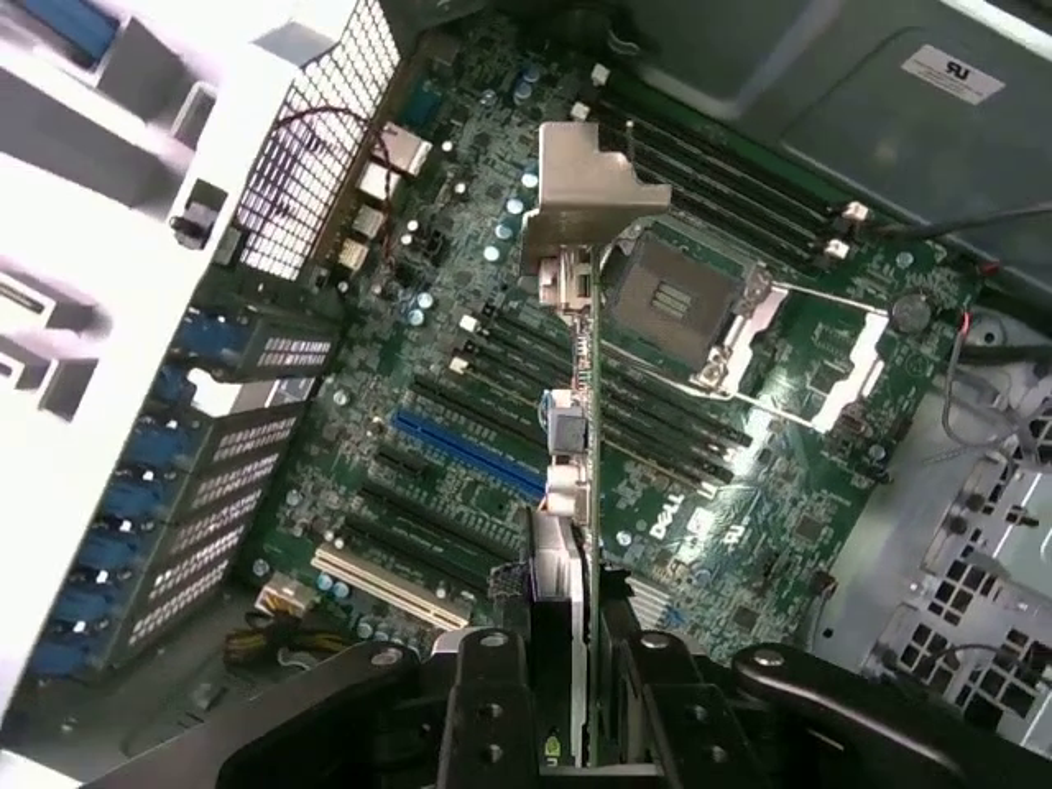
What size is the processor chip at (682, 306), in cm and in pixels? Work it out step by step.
Actual size: about 6.2 cm
Opposite edges: (615, 274), (726, 328)
Apparent size = sqrt((726 - 615)^2 + (328 - 274)^2) = 123 px
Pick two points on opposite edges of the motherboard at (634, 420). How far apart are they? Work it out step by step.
Actual size: about 29.3 cm
Opposite edges: (330, 282), (856, 521)
Apparent size = sqrt((856 - 330)^2 + (521 - 282)^2) = 578 px
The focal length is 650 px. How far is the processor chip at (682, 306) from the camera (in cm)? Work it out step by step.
Depth = focal length * actual size / apparent size = 650 * 6.2 / 123 = 32.8 cm
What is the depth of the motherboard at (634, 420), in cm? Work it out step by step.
Depth = focal length * actual size / apparent size = 650 * 29.3 / 578 = 32.9 cm
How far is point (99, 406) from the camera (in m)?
0.18
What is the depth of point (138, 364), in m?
0.18
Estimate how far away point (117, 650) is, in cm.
23.3
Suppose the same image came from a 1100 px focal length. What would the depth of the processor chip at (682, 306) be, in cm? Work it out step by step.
Depth = focal length * actual size / apparent size = 1100 * 6.2 / 123 = 55.4 cm
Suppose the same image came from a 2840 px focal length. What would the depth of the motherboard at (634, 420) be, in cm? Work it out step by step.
Depth = focal length * actual size / apparent size = 2840 * 29.3 / 578 = 144.0 cm
